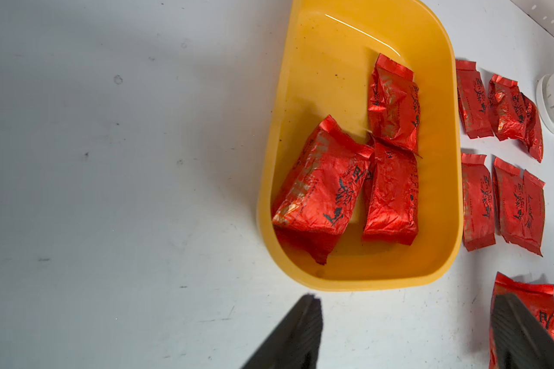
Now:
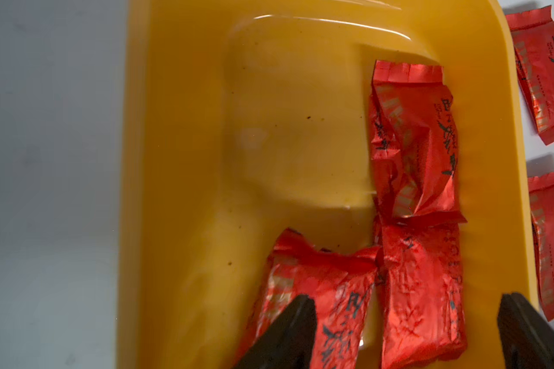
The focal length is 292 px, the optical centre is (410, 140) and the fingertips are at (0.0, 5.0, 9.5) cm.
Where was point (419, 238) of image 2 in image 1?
[395, 155]
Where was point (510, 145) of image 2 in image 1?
[451, 116]
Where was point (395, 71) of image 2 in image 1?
[388, 64]
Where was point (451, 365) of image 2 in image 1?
[405, 248]
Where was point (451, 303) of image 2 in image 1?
[411, 197]
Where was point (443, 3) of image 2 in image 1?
[420, 34]
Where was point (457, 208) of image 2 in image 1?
[416, 150]
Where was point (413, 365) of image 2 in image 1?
[383, 237]
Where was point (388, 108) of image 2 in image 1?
[383, 80]
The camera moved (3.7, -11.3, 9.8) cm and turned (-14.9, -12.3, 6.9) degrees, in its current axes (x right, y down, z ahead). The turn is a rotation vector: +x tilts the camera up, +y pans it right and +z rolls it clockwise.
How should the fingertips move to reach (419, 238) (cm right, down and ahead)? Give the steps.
Match in image 1: (395, 155)
Lens distortion: small
Corrected for the turn = (395, 155) rotated by (14.9, 12.3, -6.9) degrees = (456, 76)
Shift in y = 76 − 238 = -162 px
Pixels from centre = 76 − 140 = -64 px
Depth = (focal length × move down − pixels from centre × move ahead) ÷ shift = (292 × (-11.3) − (-64) × 9.8) ÷ (-162) = (-3299.6 − (-627.2)) ÷ (-162) = -2672.4 ÷ (-162) = 16.5 cm
Right of the camera ≈ 0.5 cm
Down from the camera ≈ 5.2 cm
Offset = (right, down, depth) − fingertips = (0.5, 5.2, 16.5) − (0.0, 5.0, 9.5) = (0.5, 0.2, 7.0) cm
If I closed now, would that point be between the fingertips? no
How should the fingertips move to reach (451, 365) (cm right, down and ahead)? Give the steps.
Match in image 1: (405, 248)
Lens distortion: small
Corrected for the turn = (405, 248) rotated by (14.9, 12.3, -6.9) degrees = (475, 165)
Shift in y = 165 − 365 = -200 px
Pixels from centre = 165 − 140 = 25 px
Depth = (focal length × move down − pixels from centre × move ahead) ÷ shift = (292 × (-11.3) − 25 × 9.8) ÷ (-200) = (-3299.6 − 245) ÷ (-200) = -3544.6 ÷ (-200) = 17.7 cm
Right of the camera ≈ 2.5 cm
Down from the camera ≈ 12.9 cm
Offset = (right, down, depth) − fingertips = (2.5, 12.9, 17.7) − (0.0, 5.0, 9.5) = (2.5, 7.9, 8.2) cm
If I closed now, would that point be between the fingertips? no
